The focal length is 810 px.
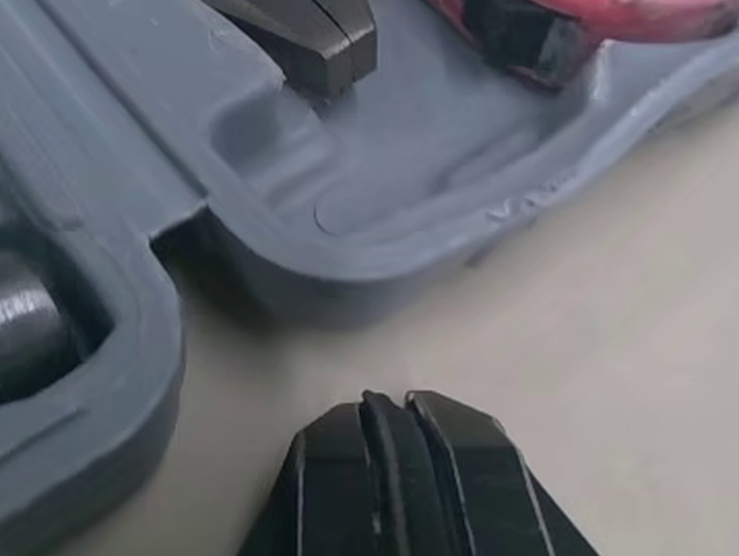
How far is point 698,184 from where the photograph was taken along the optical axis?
4.95 inches

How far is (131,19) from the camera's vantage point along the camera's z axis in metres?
0.11

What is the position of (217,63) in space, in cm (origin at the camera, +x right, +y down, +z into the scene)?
(-1.9, -2.7, 10.5)

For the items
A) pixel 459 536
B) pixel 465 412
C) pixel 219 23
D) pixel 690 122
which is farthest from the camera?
pixel 690 122

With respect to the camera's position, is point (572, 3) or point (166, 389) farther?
point (572, 3)

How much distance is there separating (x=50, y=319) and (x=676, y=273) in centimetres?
8.4

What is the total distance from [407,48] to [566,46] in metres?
0.02

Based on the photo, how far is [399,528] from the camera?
6.9 cm

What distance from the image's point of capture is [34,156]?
0.09m

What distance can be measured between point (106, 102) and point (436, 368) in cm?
5.3

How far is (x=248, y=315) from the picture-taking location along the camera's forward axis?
104 millimetres

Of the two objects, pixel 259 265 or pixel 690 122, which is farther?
pixel 690 122

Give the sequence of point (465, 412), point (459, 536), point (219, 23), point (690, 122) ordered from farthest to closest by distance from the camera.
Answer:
point (690, 122) > point (219, 23) > point (465, 412) > point (459, 536)

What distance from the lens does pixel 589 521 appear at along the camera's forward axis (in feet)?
0.32

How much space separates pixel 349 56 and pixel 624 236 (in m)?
0.05

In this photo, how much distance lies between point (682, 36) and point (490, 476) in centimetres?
7.2

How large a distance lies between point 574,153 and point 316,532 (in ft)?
0.19

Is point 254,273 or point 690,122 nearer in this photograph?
point 254,273

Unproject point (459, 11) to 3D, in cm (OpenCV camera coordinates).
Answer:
(1.4, -4.0, 12.6)

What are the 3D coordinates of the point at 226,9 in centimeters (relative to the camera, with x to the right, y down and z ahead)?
(-2.0, -3.7, 11.5)

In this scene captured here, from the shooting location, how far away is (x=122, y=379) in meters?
0.08

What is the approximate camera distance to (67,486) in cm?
7.4

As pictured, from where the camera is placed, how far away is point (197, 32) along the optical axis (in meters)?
0.11
